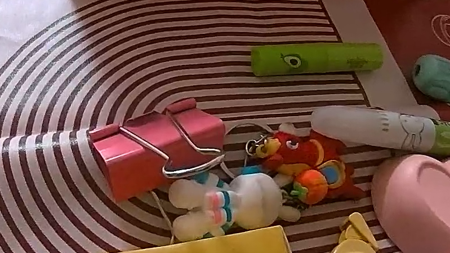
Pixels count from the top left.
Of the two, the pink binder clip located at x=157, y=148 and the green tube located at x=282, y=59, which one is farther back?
The green tube.
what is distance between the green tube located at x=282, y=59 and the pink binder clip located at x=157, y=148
9.3 centimeters.
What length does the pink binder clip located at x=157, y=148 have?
5.1 centimeters.
